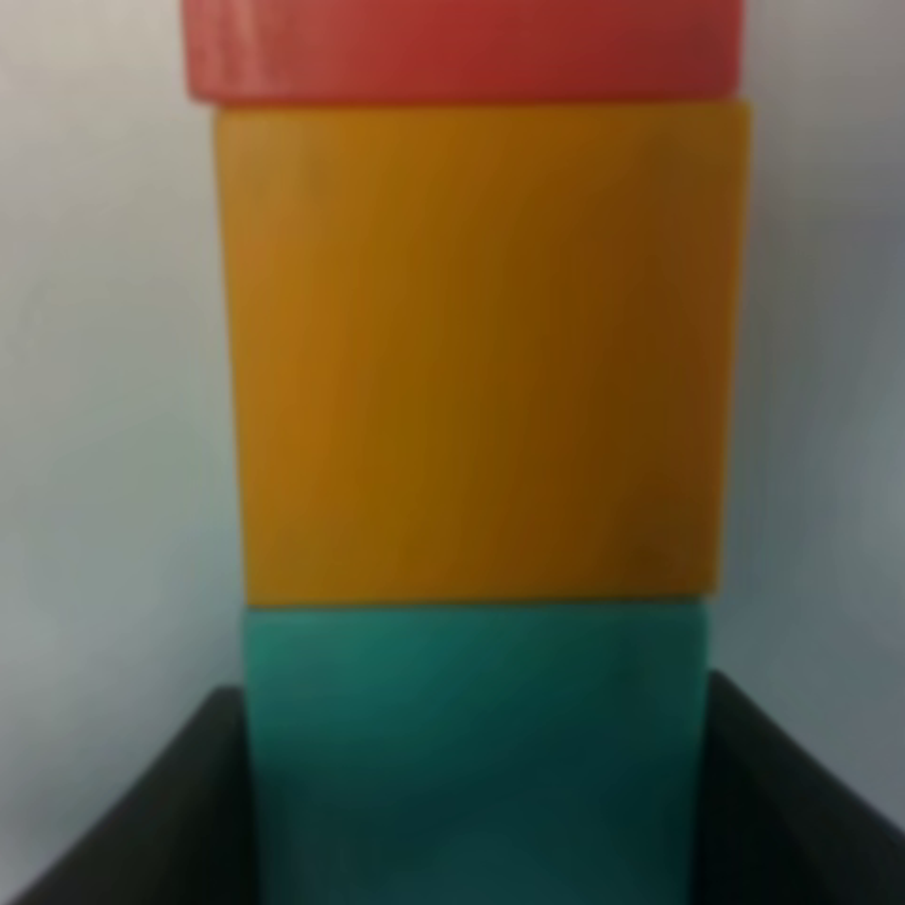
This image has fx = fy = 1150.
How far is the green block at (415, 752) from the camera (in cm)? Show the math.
True size ≈ 4.5 cm
Edges: (250, 752), (700, 752)
Size in pixels = 700 - 250 = 450 px
Depth = focal length × true size / size in pixels = 1150 × 4.5 / 450 = 11.5 cm
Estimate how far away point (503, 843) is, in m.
0.12
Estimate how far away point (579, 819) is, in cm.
11.8
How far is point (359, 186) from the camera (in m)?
0.10
